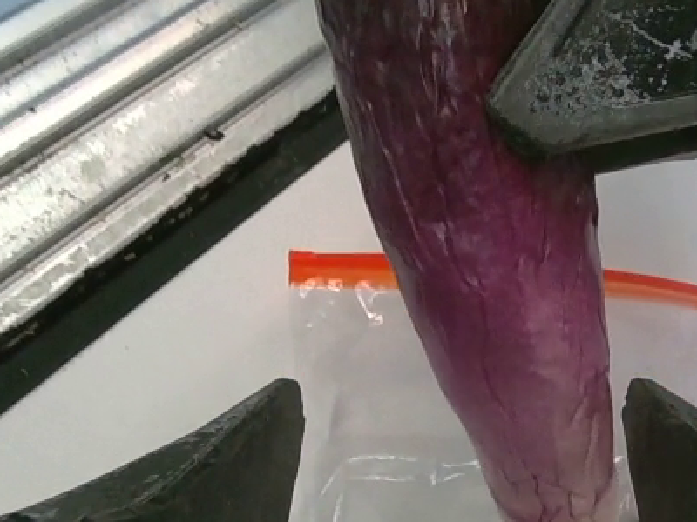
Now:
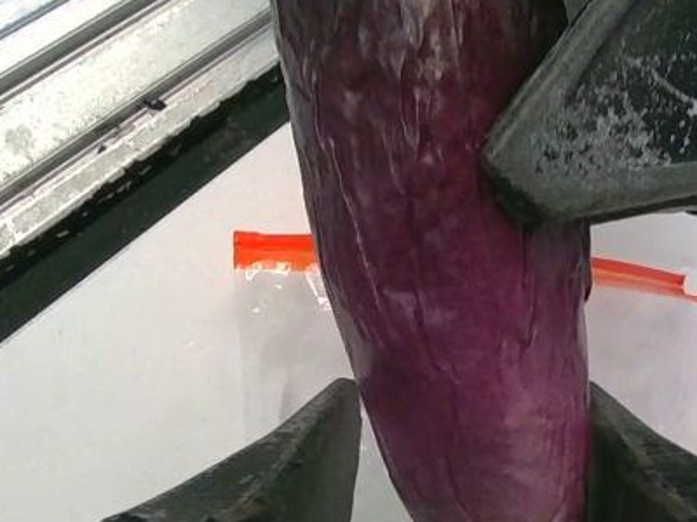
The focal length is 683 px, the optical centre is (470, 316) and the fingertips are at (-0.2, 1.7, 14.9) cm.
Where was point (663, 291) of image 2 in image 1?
out of view
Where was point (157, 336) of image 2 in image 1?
[216, 351]
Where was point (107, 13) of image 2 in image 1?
[172, 52]
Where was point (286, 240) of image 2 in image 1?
[337, 259]
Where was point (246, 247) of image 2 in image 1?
[300, 266]
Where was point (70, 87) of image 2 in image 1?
[139, 121]
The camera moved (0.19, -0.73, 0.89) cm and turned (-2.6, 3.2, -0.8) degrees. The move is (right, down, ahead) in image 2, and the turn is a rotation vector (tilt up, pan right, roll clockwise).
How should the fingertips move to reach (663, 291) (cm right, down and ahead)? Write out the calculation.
Match in image 1: out of view, so can't triangulate
Depth by eye ~ 35.8 cm
Right of the camera = (x - centre x) * depth / focal length = (663 - 470) * 35.8 / 683 = 10.1 cm
Down from the camera = (y - centre y) * depth / focal length = (291 - 316) * 35.8 / 683 = -1.3 cm
Offset = (right, down, depth) - fingertips = (10.1, -1.3, 35.8) - (-0.2, 1.7, 14.9) = (10.3, -3.0, 20.9) cm
If I closed now, would that point be between the fingertips? no
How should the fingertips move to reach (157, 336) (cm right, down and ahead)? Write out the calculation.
Match in image 1: (216, 351)
Lens distortion: small
With the camera's turn undone = (216, 351) rotated by (2.6, -3.2, 0.8) degrees = (172, 317)
Parallax in y = 317 - 336 = -19 px
Pixels from centre = 317 - 316 = 1 px
Depth = (focal length * move down - pixels from centre * move ahead) / parallax = (683 * (-0.73) - 1 * 0.89) / (-19) = (-498.59 - 0.89) / (-19) = -499.48 / (-19) = 26.3 cm
Right of the camera ~ -12.2 cm
Down from the camera ~ 0.8 cm
Offset = (right, down, depth) - fingertips = (-12.2, 0.8, 26.3) - (-0.2, 1.7, 14.9) = (-12.0, -0.9, 11.4) cm
If I closed now, would that point be between the fingertips? no
